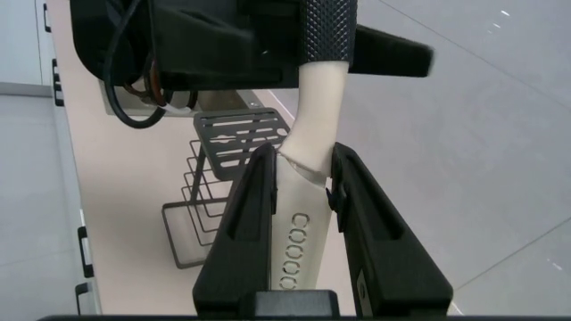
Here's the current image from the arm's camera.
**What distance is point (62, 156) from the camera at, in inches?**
roughly 53.0 in

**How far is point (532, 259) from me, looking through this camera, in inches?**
roughly 20.5 in

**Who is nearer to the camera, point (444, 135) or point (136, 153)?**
point (136, 153)

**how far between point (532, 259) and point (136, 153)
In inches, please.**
roughly 29.2 in

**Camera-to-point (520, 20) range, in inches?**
roughly 19.7 in

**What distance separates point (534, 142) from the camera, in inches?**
roughly 19.8 in

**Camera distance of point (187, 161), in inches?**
roughly 21.8 in

